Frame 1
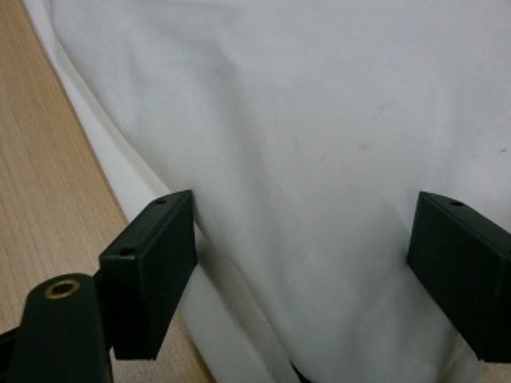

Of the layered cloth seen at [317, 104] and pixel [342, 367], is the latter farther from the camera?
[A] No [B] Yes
A
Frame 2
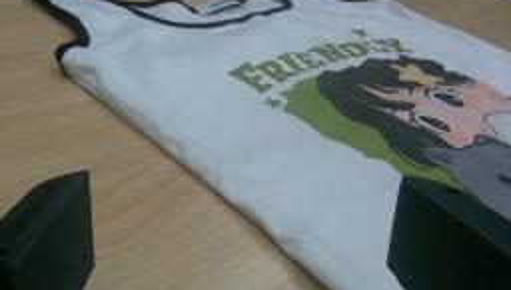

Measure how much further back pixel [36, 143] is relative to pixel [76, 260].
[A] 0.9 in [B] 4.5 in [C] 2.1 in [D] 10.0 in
B
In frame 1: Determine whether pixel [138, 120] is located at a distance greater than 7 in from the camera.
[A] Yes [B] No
B
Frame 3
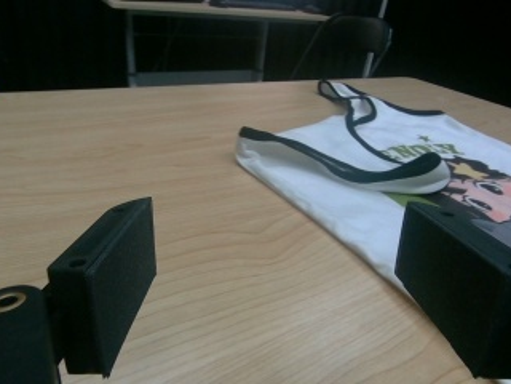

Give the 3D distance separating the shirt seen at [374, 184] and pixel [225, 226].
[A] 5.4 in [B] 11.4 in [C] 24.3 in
A
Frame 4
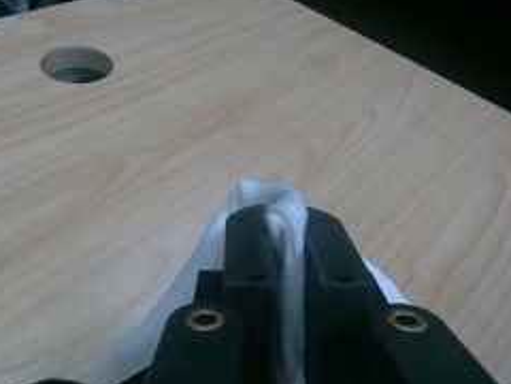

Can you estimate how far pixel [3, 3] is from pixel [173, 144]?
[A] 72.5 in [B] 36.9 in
A
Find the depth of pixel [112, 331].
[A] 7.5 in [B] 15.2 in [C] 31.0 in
A
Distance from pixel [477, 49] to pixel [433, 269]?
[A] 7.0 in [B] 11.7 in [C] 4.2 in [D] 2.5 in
B
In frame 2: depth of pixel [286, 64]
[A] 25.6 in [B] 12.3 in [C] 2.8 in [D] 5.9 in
B
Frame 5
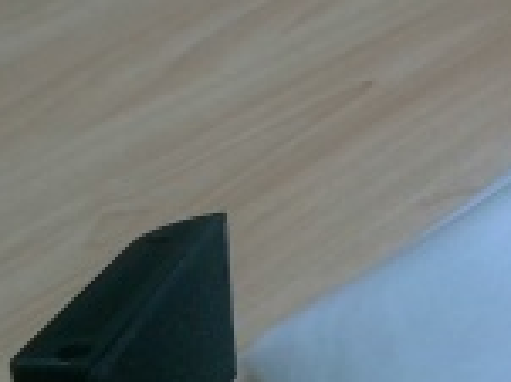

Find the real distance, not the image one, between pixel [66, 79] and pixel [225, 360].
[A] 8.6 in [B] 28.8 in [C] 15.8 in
A
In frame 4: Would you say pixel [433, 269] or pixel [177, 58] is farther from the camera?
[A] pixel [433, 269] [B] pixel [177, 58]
B
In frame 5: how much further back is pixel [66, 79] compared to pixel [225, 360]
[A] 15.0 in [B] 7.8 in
B
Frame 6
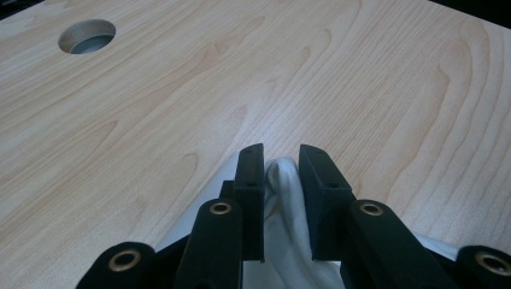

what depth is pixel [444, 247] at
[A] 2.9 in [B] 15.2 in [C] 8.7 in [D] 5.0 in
D
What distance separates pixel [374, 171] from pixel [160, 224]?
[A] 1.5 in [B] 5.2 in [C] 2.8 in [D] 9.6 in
B
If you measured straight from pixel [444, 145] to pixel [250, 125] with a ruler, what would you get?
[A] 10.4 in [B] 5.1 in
B
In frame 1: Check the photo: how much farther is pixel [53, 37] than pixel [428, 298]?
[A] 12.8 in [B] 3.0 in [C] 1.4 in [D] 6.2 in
B
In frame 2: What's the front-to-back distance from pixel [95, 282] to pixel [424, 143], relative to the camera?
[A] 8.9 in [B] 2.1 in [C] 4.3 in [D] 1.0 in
C
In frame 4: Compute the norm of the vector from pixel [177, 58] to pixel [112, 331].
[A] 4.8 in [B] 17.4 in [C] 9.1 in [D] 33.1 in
C
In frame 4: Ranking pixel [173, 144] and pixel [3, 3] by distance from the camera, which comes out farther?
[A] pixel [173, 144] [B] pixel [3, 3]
B
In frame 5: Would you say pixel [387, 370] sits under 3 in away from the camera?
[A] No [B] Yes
A
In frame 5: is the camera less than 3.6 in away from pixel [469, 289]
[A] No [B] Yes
A
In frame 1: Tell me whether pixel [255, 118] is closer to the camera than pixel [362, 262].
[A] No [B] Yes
A
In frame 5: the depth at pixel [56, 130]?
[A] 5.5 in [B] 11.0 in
B
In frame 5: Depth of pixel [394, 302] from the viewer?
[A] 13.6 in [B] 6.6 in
B
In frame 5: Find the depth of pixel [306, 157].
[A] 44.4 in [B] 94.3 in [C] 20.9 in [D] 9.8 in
D
